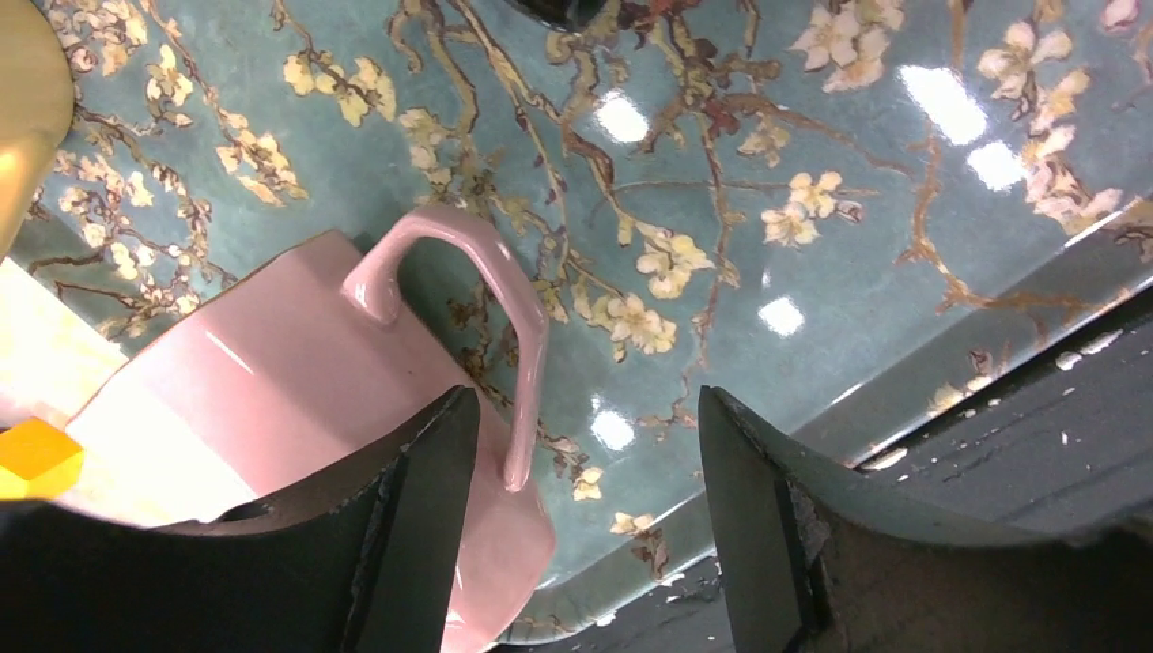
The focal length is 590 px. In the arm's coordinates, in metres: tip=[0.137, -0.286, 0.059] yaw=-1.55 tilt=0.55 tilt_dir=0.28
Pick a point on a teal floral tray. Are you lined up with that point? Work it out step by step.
Teal floral tray: pixel (811, 191)
Spot straight below the gripper: (607, 344)
Offset right in the picture ≈ 0.056 m
Offset up in the picture ≈ 0.049 m
Picture right, in the arm's axes = (cos(yaw), sin(yaw)) = (cos(-1.55), sin(-1.55)) = (0.021, -1.000)
Picture up, in the arm's axes = (-sin(yaw), cos(yaw)) = (1.000, 0.021)
Move = offset right × picture right + offset up × picture up = 0.056 × (0.021, -1.000) + 0.049 × (1.000, 0.021) = (0.050, -0.055) m
New position = tip + move = (0.137, -0.286) + (0.050, -0.055) = (0.187, -0.341) m
Length of the move = √(0.050² + (-0.055)²) = 0.074 m
Lined up (within 0.02 m)? 0.074 ≥ 0.02, so no
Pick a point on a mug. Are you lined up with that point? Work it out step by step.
Mug: pixel (302, 363)
Spot straight below the gripper: (607, 344)
Offset right in the picture ≈ -0.070 m
Offset up in the picture ≈ 0.010 m (as if seen from straight overhead; perspective puts the point's pixel below the landing spot)
Picture right, in the arm's axes = (cos(yaw), sin(yaw)) = (cos(-1.55), sin(-1.55)) = (0.021, -1.000)
Picture up, in the arm's axes = (-sin(yaw), cos(yaw)) = (1.000, 0.021)
Move = offset right × picture right + offset up × picture up = -0.070 × (0.021, -1.000) + 0.010 × (1.000, 0.021) = (0.009, 0.070) m
New position = tip + move = (0.137, -0.286) + (0.009, 0.070) = (0.146, -0.216) m
Length of the move = √(0.009² + 0.070²) = 0.071 m
Lined up (within 0.02 m)? 0.071 ≥ 0.02, so no
